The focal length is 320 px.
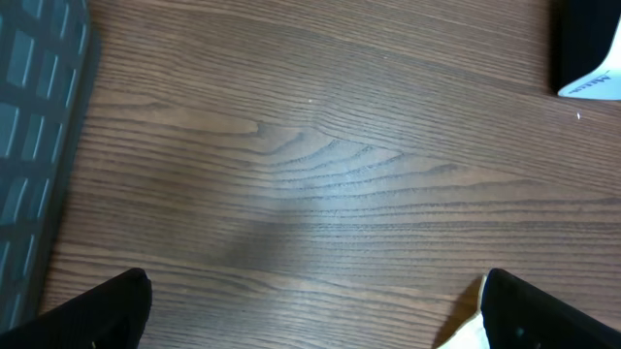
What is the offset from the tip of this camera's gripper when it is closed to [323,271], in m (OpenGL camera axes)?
(0.011, -0.049, -0.174)

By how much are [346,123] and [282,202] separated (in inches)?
3.49

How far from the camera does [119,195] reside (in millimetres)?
248

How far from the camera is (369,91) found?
0.283 metres

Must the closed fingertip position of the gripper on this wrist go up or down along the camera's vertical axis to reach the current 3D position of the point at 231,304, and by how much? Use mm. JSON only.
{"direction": "down", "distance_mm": 72}

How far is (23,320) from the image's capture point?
206 millimetres

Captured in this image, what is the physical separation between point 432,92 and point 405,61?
38mm

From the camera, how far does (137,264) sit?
0.812 ft

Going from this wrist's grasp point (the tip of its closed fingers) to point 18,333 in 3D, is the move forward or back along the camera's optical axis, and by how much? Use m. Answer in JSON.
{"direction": "back", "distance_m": 0.037}

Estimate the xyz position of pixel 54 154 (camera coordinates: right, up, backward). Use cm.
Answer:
(-16.5, 1.3, -20.1)

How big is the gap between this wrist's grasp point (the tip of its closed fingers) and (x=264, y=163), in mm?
181

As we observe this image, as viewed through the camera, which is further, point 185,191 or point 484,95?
point 484,95

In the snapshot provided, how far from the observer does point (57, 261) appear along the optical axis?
23.9 cm

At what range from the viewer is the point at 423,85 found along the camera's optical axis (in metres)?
0.291

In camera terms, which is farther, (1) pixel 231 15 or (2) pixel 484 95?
(2) pixel 484 95

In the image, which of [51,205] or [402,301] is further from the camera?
[402,301]

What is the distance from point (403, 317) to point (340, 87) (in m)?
0.212

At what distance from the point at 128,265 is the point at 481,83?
350mm

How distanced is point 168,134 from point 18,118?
101mm

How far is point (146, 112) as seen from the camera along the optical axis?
9.98 inches

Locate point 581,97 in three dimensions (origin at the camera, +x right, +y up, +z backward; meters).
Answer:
(0.264, 0.076, -0.305)

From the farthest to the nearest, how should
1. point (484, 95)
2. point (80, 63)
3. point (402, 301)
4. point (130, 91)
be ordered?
point (484, 95), point (402, 301), point (130, 91), point (80, 63)

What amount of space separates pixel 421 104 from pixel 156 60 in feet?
0.763

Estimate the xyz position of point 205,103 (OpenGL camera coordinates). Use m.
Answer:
(-0.088, 0.060, -0.261)

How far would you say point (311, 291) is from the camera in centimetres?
26.7

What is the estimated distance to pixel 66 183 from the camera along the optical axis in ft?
0.783

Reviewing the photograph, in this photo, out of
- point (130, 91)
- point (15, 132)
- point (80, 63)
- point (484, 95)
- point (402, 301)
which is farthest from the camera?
point (484, 95)
